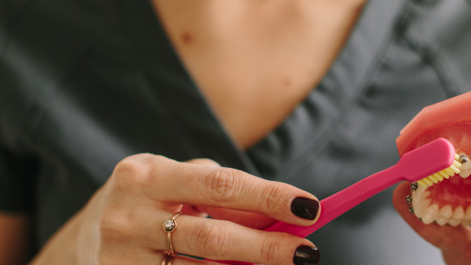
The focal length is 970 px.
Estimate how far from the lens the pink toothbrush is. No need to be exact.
about 427 millimetres
